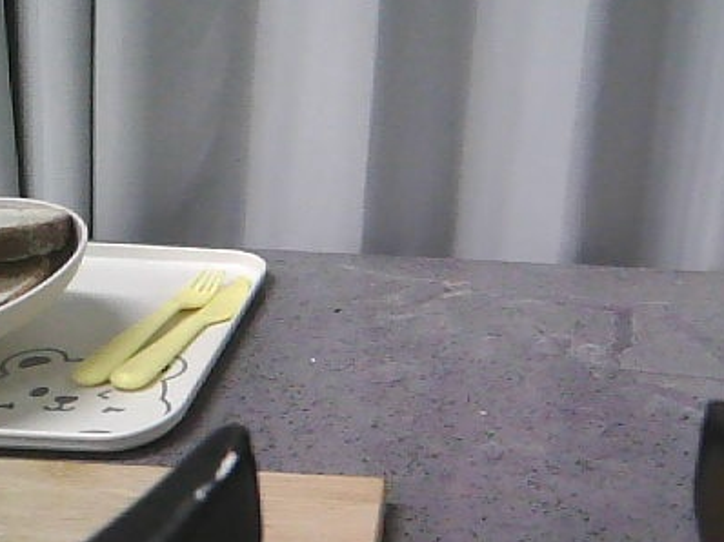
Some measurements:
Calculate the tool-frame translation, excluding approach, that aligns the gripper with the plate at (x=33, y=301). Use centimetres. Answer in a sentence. To center the plate at (x=33, y=301) on the tool axis, the gripper moves 24.3 cm to the left and 13.6 cm down.
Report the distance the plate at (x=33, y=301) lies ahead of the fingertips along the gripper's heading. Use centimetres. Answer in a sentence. The gripper's remaining advance to be level with the plate at (x=33, y=301) is 35.0 cm.
